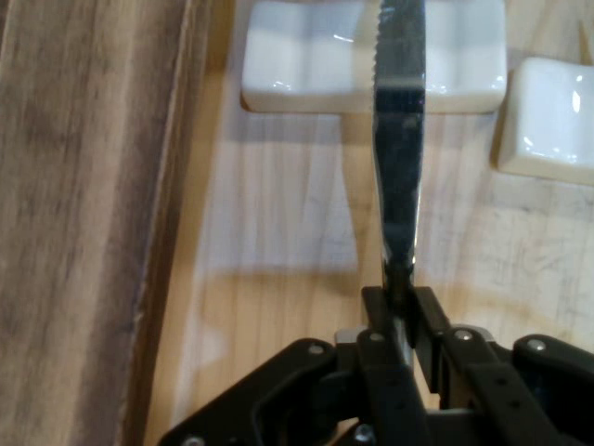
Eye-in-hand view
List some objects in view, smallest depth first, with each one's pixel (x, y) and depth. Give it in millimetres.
1. brown wooden board: [97, 97], 141 mm
2. white ceramic cutlery rest: [548, 128], 213 mm
3. white ceramic cutlery rest: [300, 58], 230 mm
4. brown wooden board: [278, 240], 243 mm

